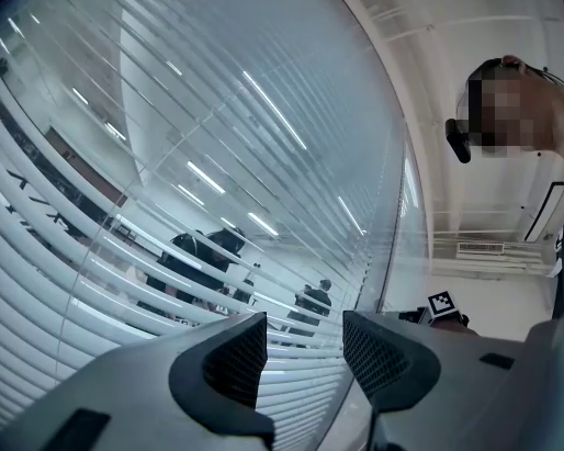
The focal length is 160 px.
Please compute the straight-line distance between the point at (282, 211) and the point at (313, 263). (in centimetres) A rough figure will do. 10 cm.
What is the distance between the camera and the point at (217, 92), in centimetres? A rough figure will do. 16 cm.
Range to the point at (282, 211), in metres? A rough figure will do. 0.22 m.
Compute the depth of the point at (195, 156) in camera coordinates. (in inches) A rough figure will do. 6 in.
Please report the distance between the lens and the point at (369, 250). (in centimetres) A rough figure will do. 37 cm.
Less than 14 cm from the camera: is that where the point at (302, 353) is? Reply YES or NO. NO.
